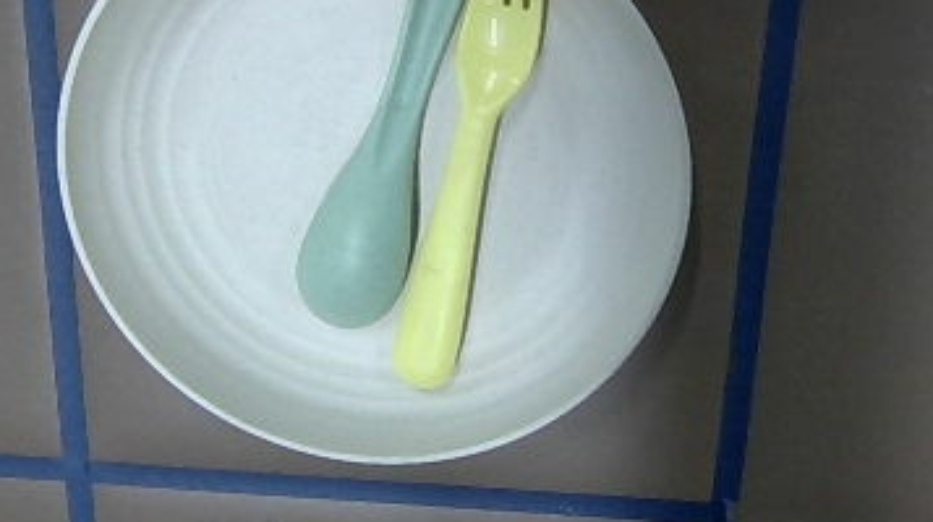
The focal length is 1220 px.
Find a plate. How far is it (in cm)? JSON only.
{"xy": [231, 61], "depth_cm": 40.6}
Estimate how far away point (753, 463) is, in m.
0.45
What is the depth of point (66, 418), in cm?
45.9
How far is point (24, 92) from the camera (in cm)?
41.5
